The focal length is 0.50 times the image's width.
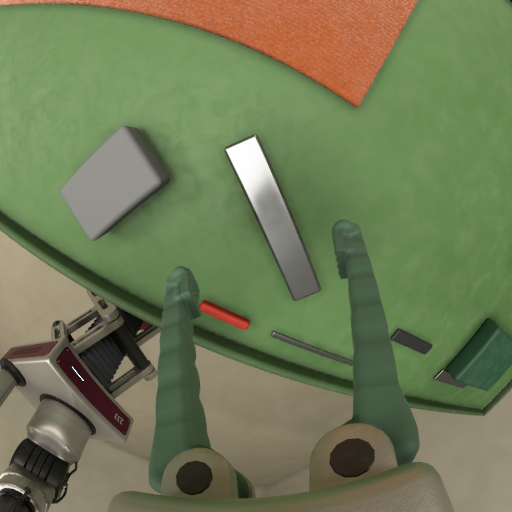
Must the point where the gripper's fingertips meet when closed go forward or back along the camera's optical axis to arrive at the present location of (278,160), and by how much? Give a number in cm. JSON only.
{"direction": "forward", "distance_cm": 16.2}

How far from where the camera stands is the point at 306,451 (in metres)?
2.180

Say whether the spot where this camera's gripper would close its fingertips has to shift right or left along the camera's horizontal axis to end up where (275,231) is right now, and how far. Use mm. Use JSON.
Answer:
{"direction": "right", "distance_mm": 23}

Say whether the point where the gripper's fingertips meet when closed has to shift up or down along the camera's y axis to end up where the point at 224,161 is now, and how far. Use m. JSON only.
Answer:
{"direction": "up", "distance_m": 0.132}

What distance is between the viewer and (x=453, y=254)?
1.279ft

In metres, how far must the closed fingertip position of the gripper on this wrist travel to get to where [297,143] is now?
0.224

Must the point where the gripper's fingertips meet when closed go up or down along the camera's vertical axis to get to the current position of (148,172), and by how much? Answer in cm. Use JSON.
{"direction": "up", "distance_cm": 10.6}

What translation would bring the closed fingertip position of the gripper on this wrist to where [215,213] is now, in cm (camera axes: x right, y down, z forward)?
(-6.3, -6.3, 18.9)

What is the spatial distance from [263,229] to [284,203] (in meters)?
0.047

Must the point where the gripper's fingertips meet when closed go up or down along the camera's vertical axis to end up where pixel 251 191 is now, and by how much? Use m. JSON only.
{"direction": "up", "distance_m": 0.090}

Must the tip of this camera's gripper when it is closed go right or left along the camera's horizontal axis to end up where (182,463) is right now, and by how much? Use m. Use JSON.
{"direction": "left", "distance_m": 0.022}

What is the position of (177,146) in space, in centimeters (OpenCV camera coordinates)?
(-11.0, -15.3, 32.5)

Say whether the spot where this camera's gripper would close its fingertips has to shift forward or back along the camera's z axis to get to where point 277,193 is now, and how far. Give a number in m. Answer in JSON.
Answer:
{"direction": "forward", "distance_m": 0.169}

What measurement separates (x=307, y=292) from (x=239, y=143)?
247 millimetres

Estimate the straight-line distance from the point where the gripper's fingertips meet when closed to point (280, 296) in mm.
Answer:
253

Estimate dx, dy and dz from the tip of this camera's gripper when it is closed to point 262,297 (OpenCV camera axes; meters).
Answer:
(0.006, 0.066, 0.242)

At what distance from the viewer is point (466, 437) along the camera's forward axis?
3.511 feet

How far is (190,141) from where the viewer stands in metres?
0.323

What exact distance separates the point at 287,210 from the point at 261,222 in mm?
40

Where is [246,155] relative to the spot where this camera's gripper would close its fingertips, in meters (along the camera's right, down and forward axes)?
(-0.017, -0.135, 0.150)
